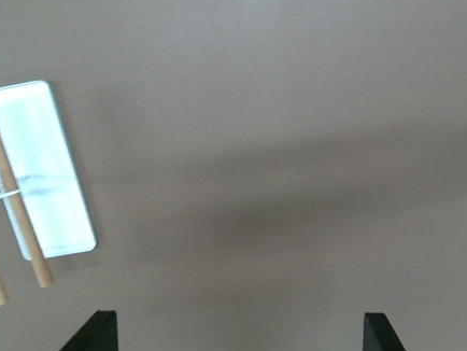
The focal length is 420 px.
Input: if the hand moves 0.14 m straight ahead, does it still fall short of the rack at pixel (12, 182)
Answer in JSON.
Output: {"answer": true}
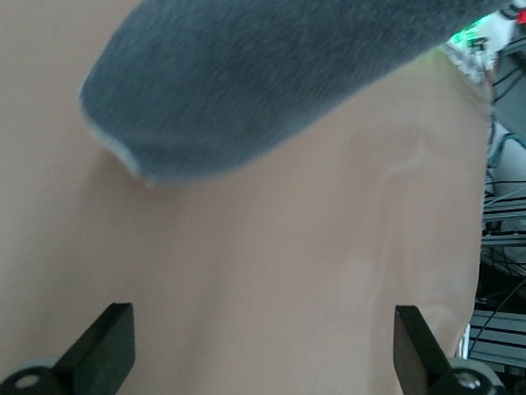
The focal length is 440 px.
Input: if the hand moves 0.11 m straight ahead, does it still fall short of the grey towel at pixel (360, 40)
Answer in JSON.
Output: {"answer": false}
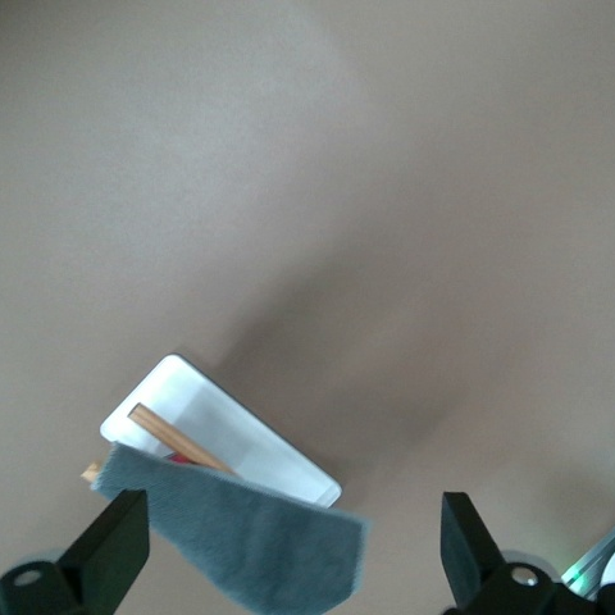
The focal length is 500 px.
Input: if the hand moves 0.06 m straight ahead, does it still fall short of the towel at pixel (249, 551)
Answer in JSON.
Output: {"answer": true}
